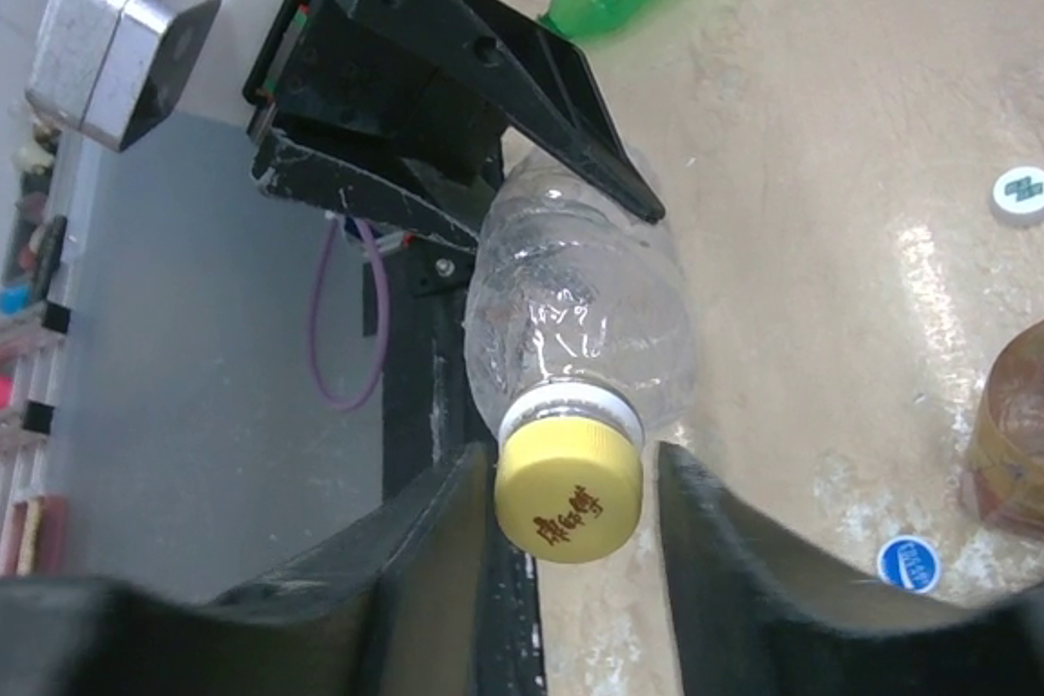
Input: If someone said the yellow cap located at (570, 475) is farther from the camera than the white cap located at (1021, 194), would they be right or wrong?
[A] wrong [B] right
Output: A
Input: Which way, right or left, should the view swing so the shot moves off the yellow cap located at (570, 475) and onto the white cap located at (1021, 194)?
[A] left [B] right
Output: B
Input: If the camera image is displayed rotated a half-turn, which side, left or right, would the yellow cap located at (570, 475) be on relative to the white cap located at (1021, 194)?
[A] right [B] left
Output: A
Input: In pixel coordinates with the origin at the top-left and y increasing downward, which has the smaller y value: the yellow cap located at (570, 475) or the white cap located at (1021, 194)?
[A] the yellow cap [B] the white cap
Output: B
